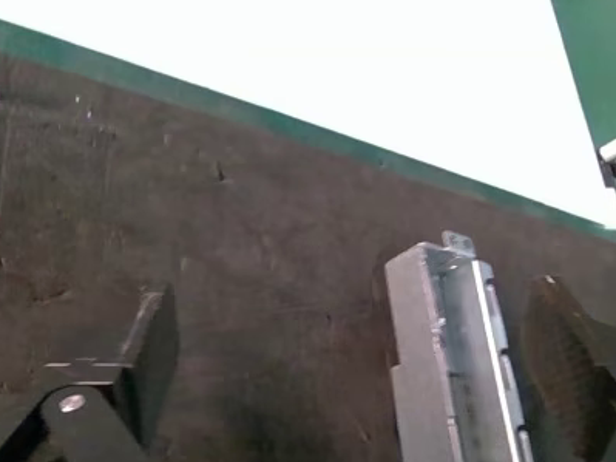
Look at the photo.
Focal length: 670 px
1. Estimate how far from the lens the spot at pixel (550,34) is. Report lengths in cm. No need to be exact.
67 centimeters
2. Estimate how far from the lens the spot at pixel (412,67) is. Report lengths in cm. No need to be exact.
48 centimeters
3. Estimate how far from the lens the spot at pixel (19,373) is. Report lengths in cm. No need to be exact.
15 centimeters
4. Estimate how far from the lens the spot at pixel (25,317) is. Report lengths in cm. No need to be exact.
16 centimeters
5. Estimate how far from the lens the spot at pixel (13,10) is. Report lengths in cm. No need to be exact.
25 centimeters
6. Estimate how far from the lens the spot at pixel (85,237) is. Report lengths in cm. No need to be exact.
17 centimeters
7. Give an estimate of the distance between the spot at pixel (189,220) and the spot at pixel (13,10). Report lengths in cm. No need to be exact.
12 centimeters
